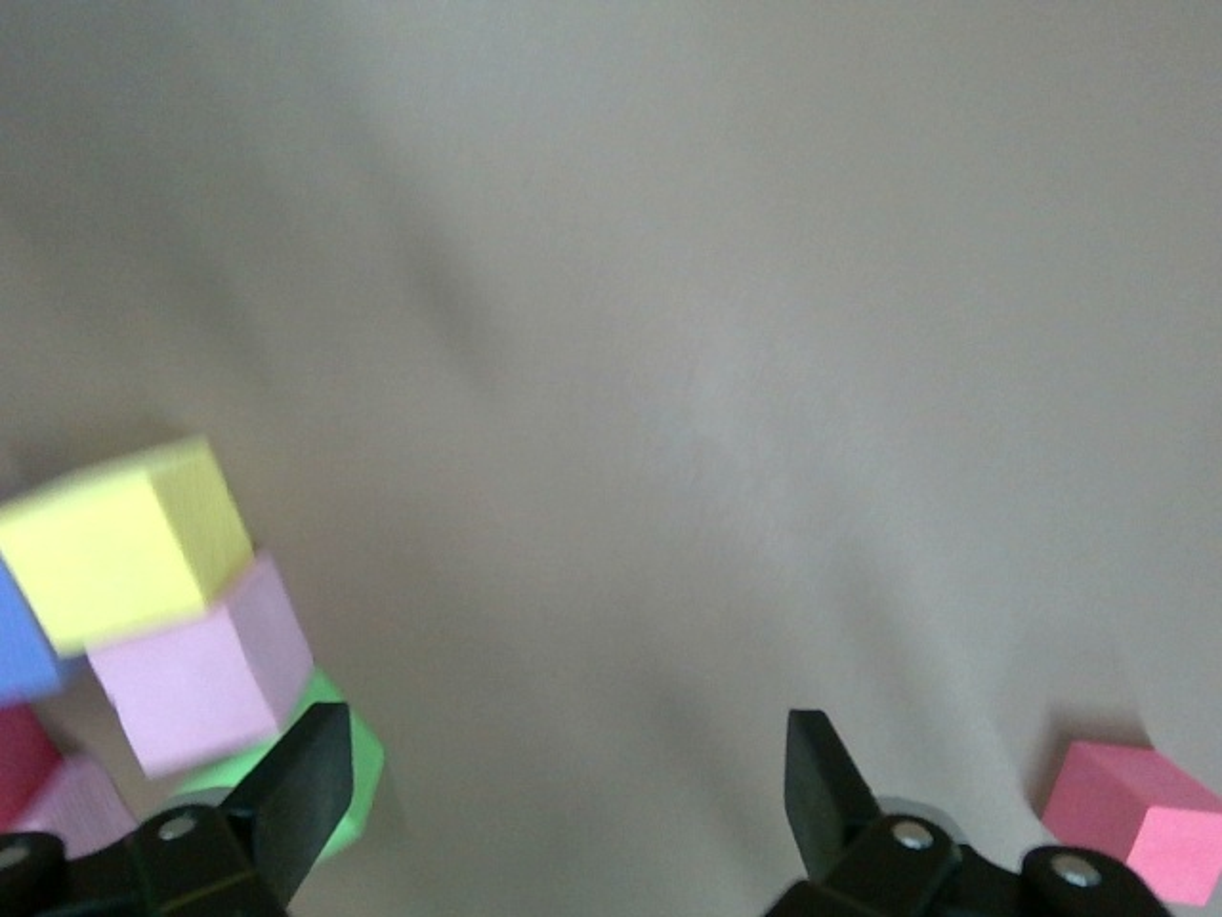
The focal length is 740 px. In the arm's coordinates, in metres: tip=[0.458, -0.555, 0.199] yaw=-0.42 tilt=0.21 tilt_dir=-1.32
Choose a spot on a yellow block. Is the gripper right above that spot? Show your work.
Yellow block: at (121, 549)
Spot straight below the gripper: (541, 492)
Offset right in the picture ≈ -0.165 m
Offset up in the picture ≈ 0.003 m
Picture right, in the arm's axes = (cos(yaw), sin(yaw)) = (cos(-0.42), sin(-0.42)) = (0.913, -0.408)
Picture up, in the arm's axes = (-sin(yaw), cos(yaw)) = (0.408, 0.913)
Move = offset right · picture right + offset up · picture up = -0.165 · (0.913, -0.408) + 0.003 · (0.408, 0.913) = (-0.149, 0.070) m
New position = tip + move = (0.458, -0.555) + (-0.149, 0.070) = (0.309, -0.485) m
Length of the move = √((-0.149)² + 0.070²) = 0.165 m
Lined up (within 0.02 m)? 0.165 ≥ 0.02, so no
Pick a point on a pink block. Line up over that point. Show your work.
Pink block: at (210, 686)
Spot straight below the gripper: (541, 492)
Offset right in the picture ≈ -0.142 m
Offset up in the picture ≈ -0.060 m
Picture right, in the arm's axes = (cos(yaw), sin(yaw)) = (cos(-0.42), sin(-0.42)) = (0.913, -0.408)
Picture up, in the arm's axes = (-sin(yaw), cos(yaw)) = (0.408, 0.913)
Move = offset right · picture right + offset up · picture up = -0.142 · (0.913, -0.408) + (-0.060) · (0.408, 0.913) = (-0.154, 0.003) m
New position = tip + move = (0.458, -0.555) + (-0.154, 0.003) = (0.304, -0.552) m
Length of the move = √((-0.154)² + 0.003²) = 0.154 m
Lined up already (within 0.02 m)? 0.154 ≥ 0.02, so no
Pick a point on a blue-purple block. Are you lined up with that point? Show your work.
Blue-purple block: at (31, 669)
Spot straight below the gripper: (541, 492)
Offset right in the picture ≈ -0.207 m
Offset up in the picture ≈ -0.046 m
Picture right, in the arm's axes = (cos(yaw), sin(yaw)) = (cos(-0.42), sin(-0.42)) = (0.913, -0.408)
Picture up, in the arm's axes = (-sin(yaw), cos(yaw)) = (0.408, 0.913)
Move = offset right · picture right + offset up · picture up = -0.207 · (0.913, -0.408) + (-0.046) · (0.408, 0.913) = (-0.208, 0.042) m
New position = tip + move = (0.458, -0.555) + (-0.208, 0.042) = (0.250, -0.513) m
Length of the move = √((-0.208)² + 0.042²) = 0.212 m
Lined up (within 0.02 m)? 0.212 ≥ 0.02, so no
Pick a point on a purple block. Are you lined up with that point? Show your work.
Purple block: at (79, 807)
Spot straight below the gripper: (541, 492)
Offset right in the picture ≈ -0.222 m
Offset up in the picture ≈ -0.133 m
Picture right, in the arm's axes = (cos(yaw), sin(yaw)) = (cos(-0.42), sin(-0.42)) = (0.913, -0.408)
Picture up, in the arm's axes = (-sin(yaw), cos(yaw)) = (0.408, 0.913)
Move = offset right · picture right + offset up · picture up = -0.222 · (0.913, -0.408) + (-0.133) · (0.408, 0.913) = (-0.257, -0.031) m
New position = tip + move = (0.458, -0.555) + (-0.257, -0.031) = (0.201, -0.586) m
Length of the move = √((-0.257)² + (-0.031)²) = 0.259 m
Lined up (within 0.02 m)? 0.259 ≥ 0.02, so no
